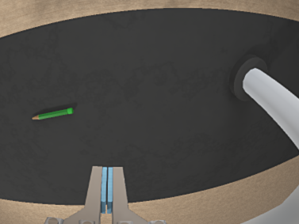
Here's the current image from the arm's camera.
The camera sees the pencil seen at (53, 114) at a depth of 0.284 m.
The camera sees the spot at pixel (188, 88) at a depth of 0.317 m.
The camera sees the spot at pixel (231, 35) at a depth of 0.275 m.
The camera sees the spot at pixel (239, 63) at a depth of 0.299 m.
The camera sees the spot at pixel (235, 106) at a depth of 0.365 m.
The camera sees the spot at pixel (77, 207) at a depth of 1.917 m.
